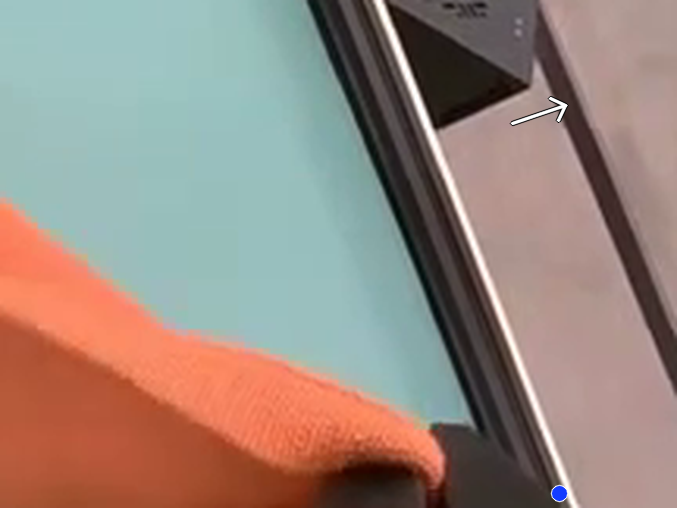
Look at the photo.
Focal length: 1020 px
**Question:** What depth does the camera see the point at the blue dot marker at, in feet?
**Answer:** about 1.4 feet

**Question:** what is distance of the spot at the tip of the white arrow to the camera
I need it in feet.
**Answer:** about 6.8 feet

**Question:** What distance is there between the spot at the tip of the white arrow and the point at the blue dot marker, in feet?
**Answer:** about 5.6 feet

